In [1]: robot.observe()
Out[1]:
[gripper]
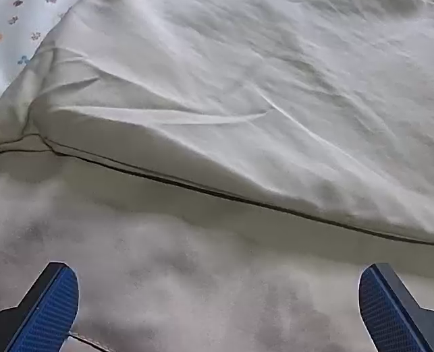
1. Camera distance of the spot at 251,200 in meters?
about 0.179 m
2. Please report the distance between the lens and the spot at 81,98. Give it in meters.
about 0.174 m
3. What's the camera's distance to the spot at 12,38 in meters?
about 0.222 m
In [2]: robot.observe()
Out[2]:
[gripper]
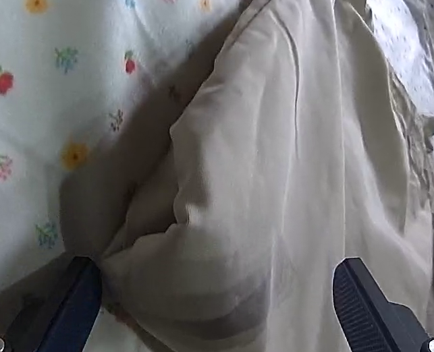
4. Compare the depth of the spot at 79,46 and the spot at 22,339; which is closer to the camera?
the spot at 22,339
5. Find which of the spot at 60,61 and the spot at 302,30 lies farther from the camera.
the spot at 302,30
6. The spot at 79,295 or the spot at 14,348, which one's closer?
the spot at 14,348
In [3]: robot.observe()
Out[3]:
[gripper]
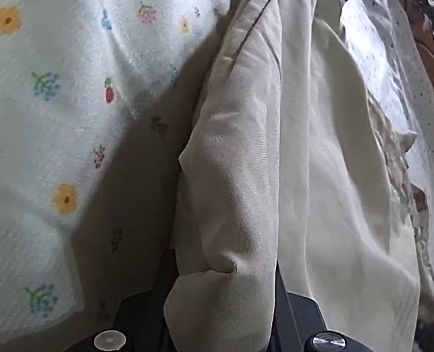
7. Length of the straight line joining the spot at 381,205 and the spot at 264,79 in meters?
about 0.196 m
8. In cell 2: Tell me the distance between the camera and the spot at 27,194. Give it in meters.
about 0.096 m
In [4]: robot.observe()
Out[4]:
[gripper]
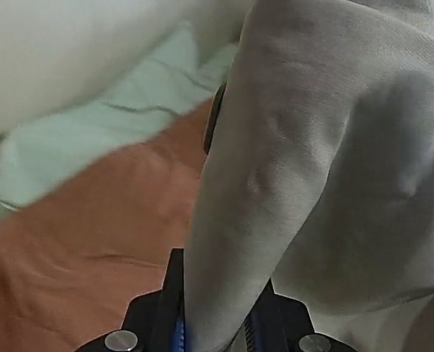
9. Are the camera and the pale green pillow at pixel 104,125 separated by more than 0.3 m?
yes
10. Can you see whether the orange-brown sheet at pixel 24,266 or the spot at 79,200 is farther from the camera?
the spot at 79,200
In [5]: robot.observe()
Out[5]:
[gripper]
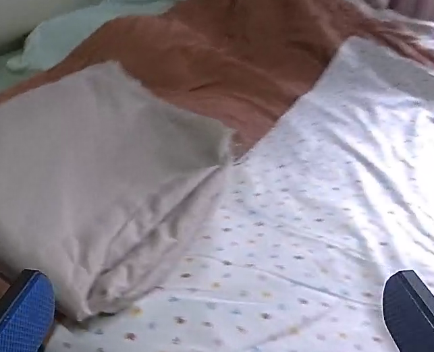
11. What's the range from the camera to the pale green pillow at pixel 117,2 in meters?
about 0.893 m
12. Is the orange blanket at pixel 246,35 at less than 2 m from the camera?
yes
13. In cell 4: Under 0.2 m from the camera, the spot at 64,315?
no
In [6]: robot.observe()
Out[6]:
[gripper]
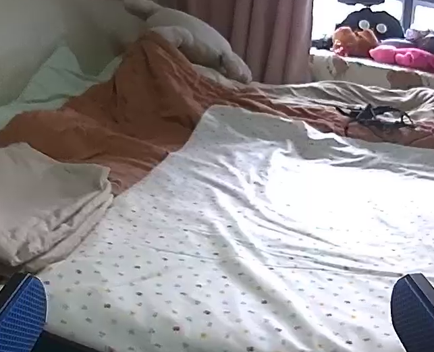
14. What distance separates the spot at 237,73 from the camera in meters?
about 1.508 m
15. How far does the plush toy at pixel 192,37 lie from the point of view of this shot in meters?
about 1.385 m
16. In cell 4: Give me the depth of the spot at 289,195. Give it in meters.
about 0.086 m
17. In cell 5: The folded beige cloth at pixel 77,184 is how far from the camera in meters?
about 0.425 m
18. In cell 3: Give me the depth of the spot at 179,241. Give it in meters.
about 0.107 m
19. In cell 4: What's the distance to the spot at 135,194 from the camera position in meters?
about 0.647 m
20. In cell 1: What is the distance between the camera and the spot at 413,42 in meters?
about 0.275 m
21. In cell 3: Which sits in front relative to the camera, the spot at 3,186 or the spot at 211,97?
the spot at 3,186
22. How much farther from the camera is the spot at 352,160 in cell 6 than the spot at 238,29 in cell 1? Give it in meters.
0.813 m
